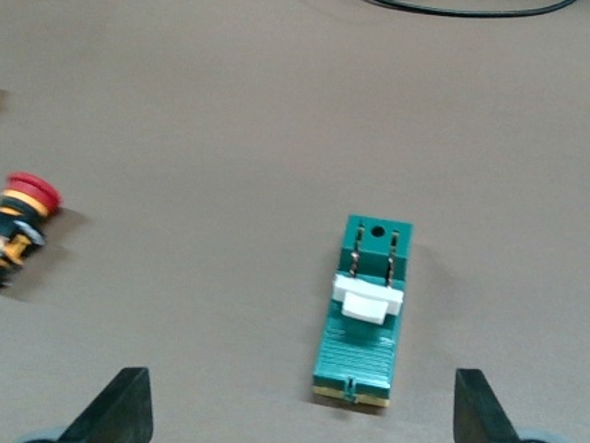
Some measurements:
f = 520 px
**Question:** How much is the width of the load switch?
**Answer:** Width-wise, the load switch comes in at 1.7 inches.

**Question:** Length of the load switch?
**Answer:** The physical length of the load switch comes to roughly 4.2 inches.

**Question:** What's the depth to the load switch?
**Answer:** Looking through the camera, the load switch is about 11.1 inches away.

